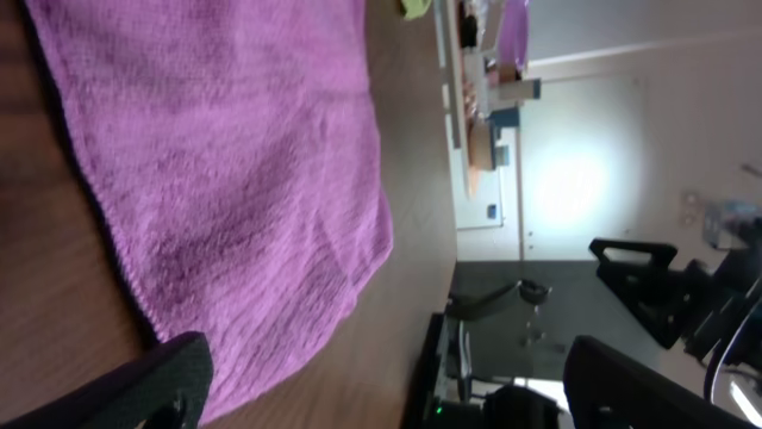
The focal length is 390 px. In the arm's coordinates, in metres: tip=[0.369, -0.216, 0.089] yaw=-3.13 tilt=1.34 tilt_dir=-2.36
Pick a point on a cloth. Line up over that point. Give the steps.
Cloth: pixel (218, 103)
Where the gripper would land: (88, 342)
Offset right in the image ~ 0.031 m
Offset up in the image ~ 0.106 m
Image right, in the arm's axes = (cos(yaw), sin(yaw)) = (cos(-3.13), sin(-3.13)) = (-1.000, -0.012)
Image up, in the arm's axes = (-sin(yaw), cos(yaw)) = (0.012, -1.000)
Move = offset right * image right + offset up * image up = 0.031 * (-1.000, -0.012) + 0.106 * (0.012, -1.000) = (-0.030, -0.106) m
New position = tip + move = (0.369, -0.216) + (-0.030, -0.106) = (0.339, -0.322) m
Distance to move = sqrt((-0.030)**2 + (-0.106)**2) = 0.110 m
Lined up to begin with (within 0.02 m)? 0.110 >= 0.02, so no
